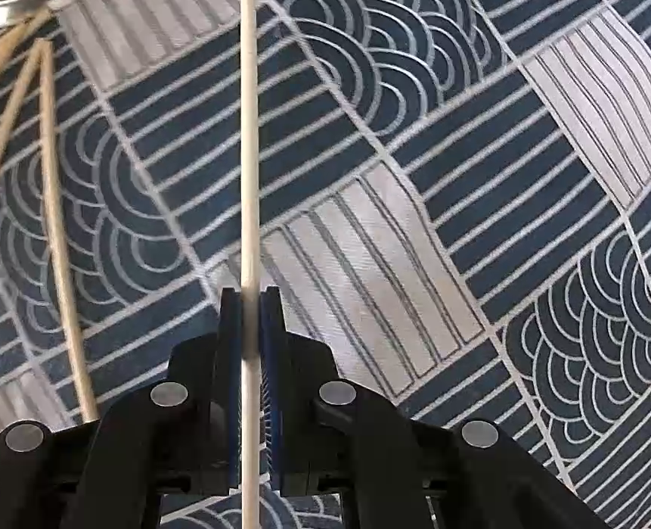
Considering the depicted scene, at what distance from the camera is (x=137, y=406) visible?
0.070m

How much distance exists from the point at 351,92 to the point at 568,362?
13.4 cm

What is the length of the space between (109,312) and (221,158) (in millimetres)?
69

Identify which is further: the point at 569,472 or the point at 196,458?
the point at 569,472

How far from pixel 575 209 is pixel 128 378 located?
180 mm

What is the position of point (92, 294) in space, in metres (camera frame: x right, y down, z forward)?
(-0.083, 0.013, 0.153)

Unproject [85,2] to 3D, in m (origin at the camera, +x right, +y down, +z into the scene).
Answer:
(-0.100, -0.110, 0.155)

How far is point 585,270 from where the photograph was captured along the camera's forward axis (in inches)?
6.52

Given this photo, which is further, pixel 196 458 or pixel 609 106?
pixel 609 106

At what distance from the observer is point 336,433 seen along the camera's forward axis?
7.7 centimetres

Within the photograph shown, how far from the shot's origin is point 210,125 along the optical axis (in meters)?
0.157

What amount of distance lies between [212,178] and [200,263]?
0.098ft

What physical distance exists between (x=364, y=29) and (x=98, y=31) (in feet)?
0.356

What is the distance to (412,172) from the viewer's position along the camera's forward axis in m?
0.162

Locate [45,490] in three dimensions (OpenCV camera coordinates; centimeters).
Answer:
(-4.0, 3.7, 5.5)

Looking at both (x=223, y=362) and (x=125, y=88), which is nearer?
(x=223, y=362)

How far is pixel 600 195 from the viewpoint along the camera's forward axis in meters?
0.167

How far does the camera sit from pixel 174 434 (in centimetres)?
7.1

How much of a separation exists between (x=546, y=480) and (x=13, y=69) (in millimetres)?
222

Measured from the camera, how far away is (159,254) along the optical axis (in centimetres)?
15.5

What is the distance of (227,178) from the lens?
157mm
